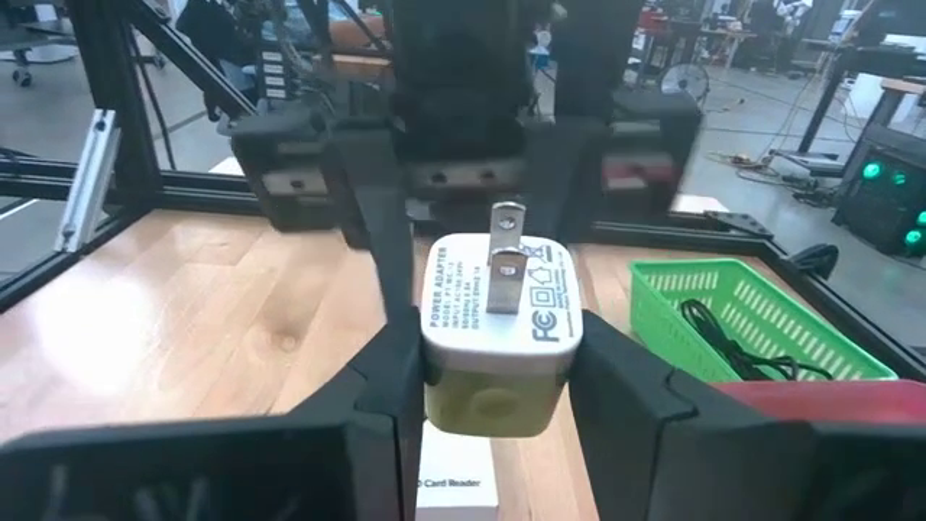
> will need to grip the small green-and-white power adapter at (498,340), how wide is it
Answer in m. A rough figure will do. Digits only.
0.03
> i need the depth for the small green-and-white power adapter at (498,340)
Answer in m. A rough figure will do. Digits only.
0.09
